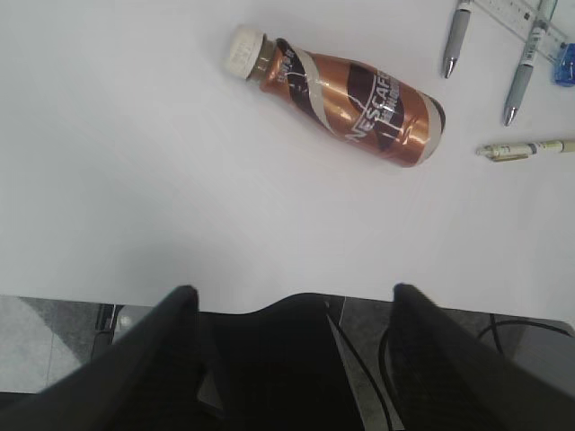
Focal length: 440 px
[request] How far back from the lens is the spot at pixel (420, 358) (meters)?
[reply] 0.097 meters
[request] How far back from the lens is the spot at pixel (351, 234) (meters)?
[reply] 0.377 meters
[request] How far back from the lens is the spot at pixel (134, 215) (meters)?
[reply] 0.317 meters
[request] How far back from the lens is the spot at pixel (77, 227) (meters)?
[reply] 0.307 meters
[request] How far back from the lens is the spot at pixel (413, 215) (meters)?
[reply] 0.394 meters
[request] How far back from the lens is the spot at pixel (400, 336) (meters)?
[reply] 0.111 meters
